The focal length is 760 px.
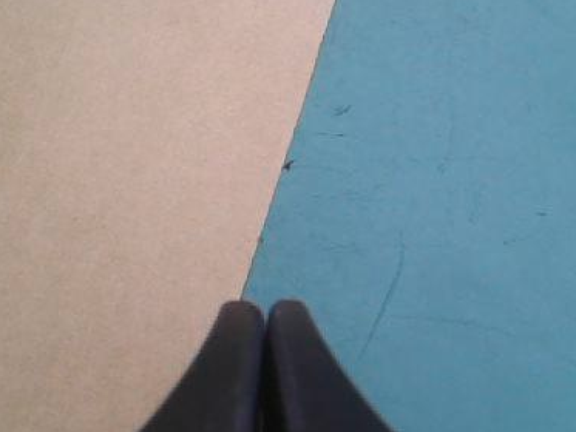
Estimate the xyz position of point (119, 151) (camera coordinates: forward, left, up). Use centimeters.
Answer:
(30.3, 6.8, 2.6)

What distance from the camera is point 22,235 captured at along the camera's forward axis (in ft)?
0.962

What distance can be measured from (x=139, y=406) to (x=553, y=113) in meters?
0.203

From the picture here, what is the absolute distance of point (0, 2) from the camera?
1.023 ft

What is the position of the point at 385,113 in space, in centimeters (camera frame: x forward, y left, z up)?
(31.6, -4.0, 4.3)

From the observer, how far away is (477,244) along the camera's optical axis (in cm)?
30.7

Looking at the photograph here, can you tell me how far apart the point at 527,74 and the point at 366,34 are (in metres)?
0.069

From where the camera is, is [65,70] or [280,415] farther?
[65,70]

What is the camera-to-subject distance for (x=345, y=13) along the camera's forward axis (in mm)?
323

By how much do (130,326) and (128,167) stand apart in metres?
0.062

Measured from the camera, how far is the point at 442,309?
30.1 centimetres

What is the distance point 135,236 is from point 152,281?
19 mm

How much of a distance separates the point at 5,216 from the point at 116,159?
0.048 m

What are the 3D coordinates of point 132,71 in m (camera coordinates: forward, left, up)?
(0.310, 0.065, 0.060)

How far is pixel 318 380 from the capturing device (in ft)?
0.311

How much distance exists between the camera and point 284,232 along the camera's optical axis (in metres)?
0.302

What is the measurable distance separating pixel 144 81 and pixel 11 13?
64 millimetres

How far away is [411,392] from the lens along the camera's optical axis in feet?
0.964

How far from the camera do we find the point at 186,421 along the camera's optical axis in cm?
8.5

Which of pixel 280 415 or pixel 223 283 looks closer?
pixel 280 415
